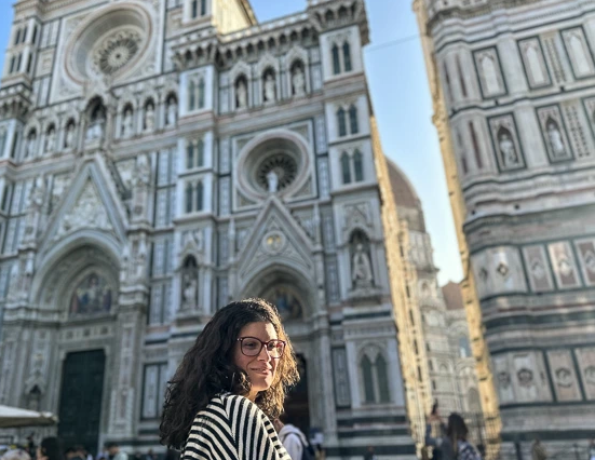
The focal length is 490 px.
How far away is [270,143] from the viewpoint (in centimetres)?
2090

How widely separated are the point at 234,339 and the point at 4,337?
71.7 feet

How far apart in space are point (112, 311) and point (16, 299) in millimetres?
4228

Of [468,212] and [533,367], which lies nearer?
[533,367]

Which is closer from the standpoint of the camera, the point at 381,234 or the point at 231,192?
the point at 381,234

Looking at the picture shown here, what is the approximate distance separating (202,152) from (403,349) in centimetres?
1213

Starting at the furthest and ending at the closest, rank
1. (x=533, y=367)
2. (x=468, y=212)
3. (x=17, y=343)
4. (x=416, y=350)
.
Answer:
(x=416, y=350) > (x=17, y=343) > (x=468, y=212) > (x=533, y=367)

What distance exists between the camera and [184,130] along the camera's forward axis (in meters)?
21.5

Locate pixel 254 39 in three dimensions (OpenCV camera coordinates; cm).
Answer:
(-197, -868, 2244)

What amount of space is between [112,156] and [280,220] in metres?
9.37

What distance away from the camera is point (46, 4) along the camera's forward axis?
2871 centimetres

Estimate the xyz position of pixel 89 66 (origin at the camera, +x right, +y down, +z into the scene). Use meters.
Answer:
(-11.15, -8.76, 26.37)

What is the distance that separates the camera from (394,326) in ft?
52.4

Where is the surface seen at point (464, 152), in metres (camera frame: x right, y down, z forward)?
(5.89, -2.72, 17.36)

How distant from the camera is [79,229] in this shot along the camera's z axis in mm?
21428

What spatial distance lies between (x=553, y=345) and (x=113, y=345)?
51.1ft

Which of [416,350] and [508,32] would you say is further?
[416,350]

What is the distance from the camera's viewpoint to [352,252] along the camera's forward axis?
17336 millimetres

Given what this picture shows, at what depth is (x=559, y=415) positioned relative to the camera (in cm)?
1355

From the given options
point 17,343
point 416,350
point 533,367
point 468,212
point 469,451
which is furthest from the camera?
point 416,350

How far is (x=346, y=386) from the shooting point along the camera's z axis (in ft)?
52.6

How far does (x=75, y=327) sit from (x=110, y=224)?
4.56 meters

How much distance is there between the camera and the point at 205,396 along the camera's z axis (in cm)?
195
